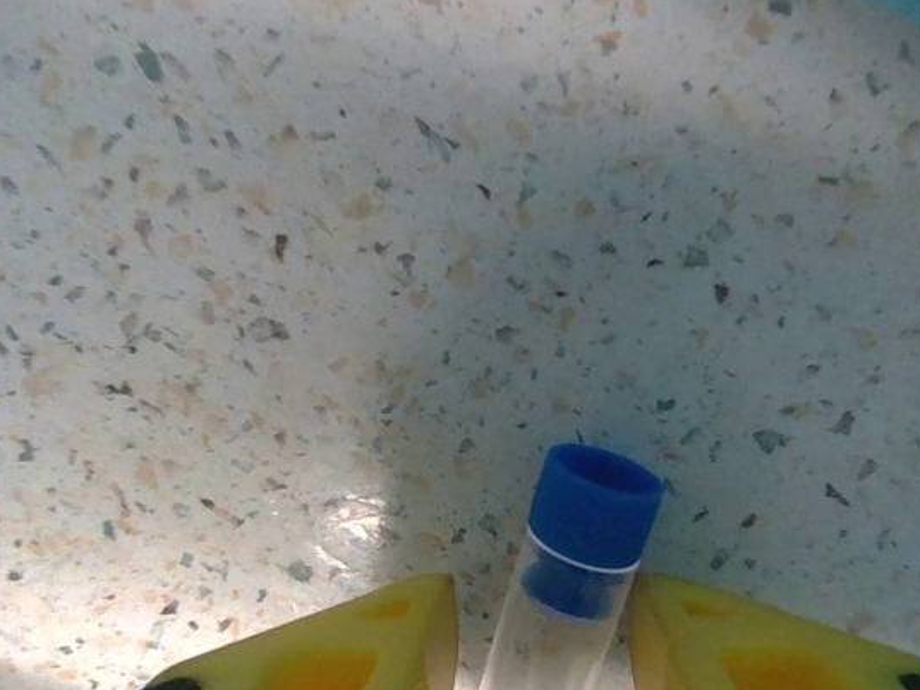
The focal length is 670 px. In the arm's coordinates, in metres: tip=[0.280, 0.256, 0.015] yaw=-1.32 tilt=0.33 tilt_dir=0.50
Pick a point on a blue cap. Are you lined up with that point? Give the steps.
Blue cap: pixel (586, 532)
Where the gripper would land: (542, 608)
Error right in the picture: about 0.006 m
Error up in the picture: about 0.015 m
Picture right, in the arm's axes = (cos(yaw), sin(yaw)) = (cos(-1.32), sin(-1.32)) = (0.248, -0.969)
Picture up, in the arm's axes = (-sin(yaw), cos(yaw)) = (0.969, 0.248)
Move = error right * picture right + error up * picture up = 0.006 * (0.248, -0.969) + 0.015 * (0.969, 0.248) = (0.016, -0.002) m
New position = tip + move = (0.280, 0.256) + (0.016, -0.002) = (0.296, 0.254) m
Length of the move = sqrt(0.016^2 + (-0.002)^2) = 0.016 m
Lined up (within 0.02 m)? 0.016 < 0.02, so yes
